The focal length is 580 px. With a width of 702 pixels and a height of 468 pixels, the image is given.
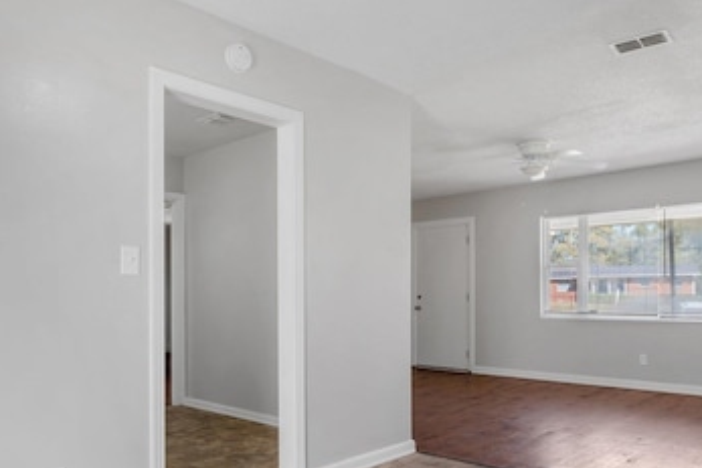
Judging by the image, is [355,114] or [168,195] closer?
[355,114]

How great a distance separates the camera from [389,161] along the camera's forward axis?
3.90 meters

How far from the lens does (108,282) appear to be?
250 centimetres

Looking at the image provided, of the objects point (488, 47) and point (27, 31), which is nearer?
point (27, 31)

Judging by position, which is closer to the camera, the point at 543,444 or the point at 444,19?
the point at 444,19

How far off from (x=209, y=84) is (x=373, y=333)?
1752 mm

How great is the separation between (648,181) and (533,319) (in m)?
2.07

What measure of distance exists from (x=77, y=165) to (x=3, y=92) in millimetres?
354

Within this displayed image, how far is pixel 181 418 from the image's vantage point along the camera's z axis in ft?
16.4

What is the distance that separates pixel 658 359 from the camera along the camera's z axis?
6.14m

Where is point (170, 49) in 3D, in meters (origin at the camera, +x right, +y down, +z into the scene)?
(-0.83, -0.84, 2.82)

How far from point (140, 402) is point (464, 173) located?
4.98 meters

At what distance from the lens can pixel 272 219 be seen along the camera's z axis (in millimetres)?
4838

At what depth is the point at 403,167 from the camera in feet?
13.1

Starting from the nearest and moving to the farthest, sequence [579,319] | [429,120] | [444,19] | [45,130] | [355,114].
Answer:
[45,130]
[444,19]
[355,114]
[429,120]
[579,319]

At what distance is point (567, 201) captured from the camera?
7036 mm

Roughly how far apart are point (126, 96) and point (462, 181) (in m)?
5.14

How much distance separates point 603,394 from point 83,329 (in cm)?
540

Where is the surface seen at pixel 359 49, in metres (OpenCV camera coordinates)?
(0.05, -1.01, 3.37)

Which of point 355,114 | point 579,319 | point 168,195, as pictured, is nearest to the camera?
point 355,114

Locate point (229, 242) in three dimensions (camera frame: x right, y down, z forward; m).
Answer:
(-1.09, 0.09, 5.24)

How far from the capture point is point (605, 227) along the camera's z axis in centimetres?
674

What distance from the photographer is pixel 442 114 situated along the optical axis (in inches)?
179
